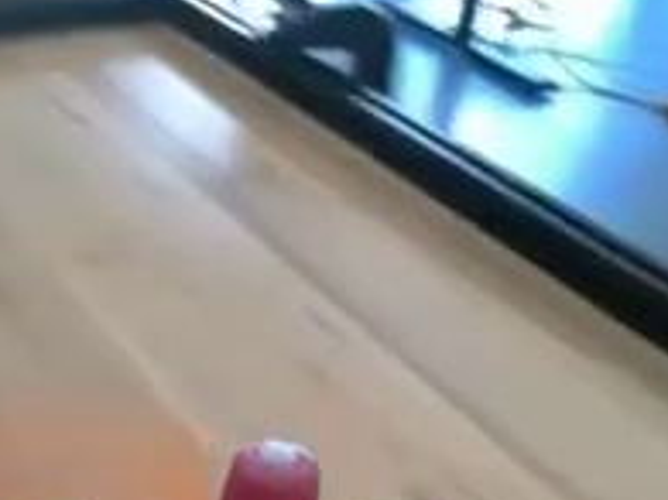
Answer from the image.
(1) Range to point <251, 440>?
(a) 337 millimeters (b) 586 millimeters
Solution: a
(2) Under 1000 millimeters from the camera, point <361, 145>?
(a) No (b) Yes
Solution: b
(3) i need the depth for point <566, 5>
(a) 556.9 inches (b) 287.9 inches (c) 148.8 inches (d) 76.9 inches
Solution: c
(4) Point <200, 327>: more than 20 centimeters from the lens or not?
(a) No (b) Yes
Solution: b
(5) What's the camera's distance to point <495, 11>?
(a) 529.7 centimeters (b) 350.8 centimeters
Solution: b
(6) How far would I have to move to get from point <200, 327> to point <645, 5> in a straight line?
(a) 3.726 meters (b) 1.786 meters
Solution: a
